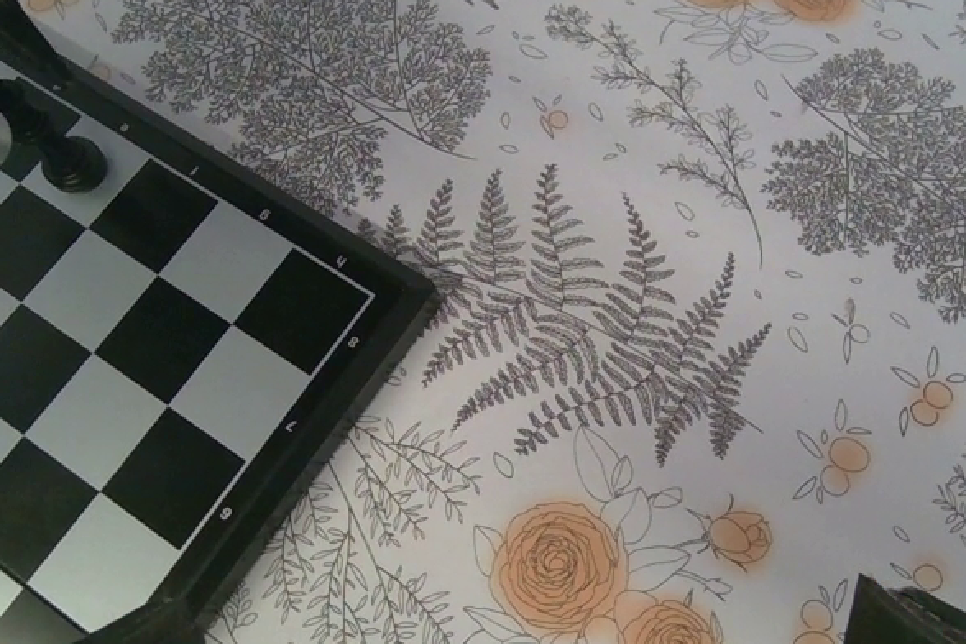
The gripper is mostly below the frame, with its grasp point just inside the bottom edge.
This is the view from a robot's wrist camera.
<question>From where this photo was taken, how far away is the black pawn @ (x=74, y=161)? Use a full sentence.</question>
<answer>The range from the camera to the black pawn @ (x=74, y=161) is 231 millimeters.</answer>
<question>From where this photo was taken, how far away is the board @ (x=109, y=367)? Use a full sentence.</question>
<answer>The range from the camera to the board @ (x=109, y=367) is 220 millimeters.</answer>
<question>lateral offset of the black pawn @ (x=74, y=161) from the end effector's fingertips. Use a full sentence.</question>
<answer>To be in line with the black pawn @ (x=74, y=161), the fingertips should slide 156 millimeters to the left.</answer>
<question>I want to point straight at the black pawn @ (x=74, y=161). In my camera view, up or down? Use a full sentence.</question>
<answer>In the camera picture, the vertical way to aim at the black pawn @ (x=74, y=161) is up.</answer>
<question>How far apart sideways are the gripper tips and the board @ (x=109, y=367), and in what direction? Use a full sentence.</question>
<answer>For the fingers to line up with the board @ (x=109, y=367), the hand should shift 136 millimeters to the left.</answer>
